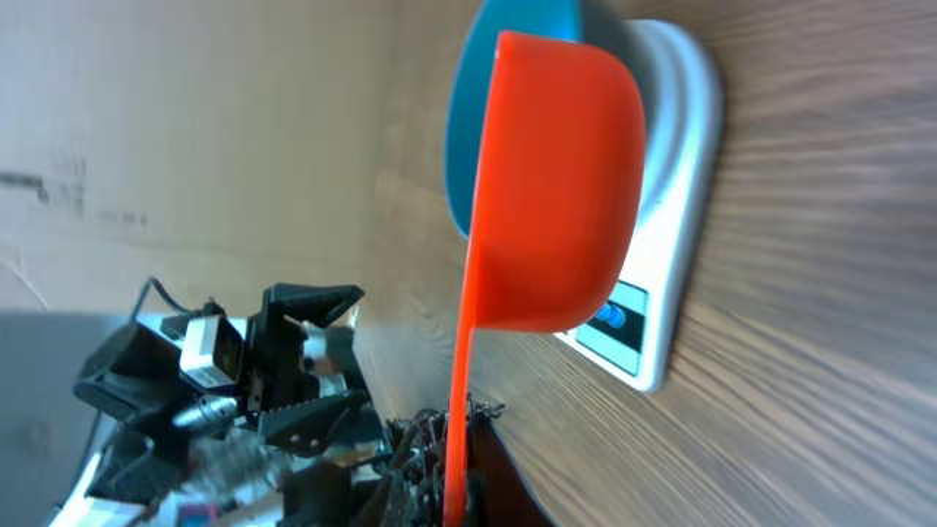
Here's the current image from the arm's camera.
Question: Teleop check — nudging the hand 14 inches forward, would it still be short of the scale at (x=622, y=338)? (yes/no)
Answer: no

Question: does the gripper need to shift right to line up with the scale at (x=622, y=338)
(yes/no)
Answer: yes

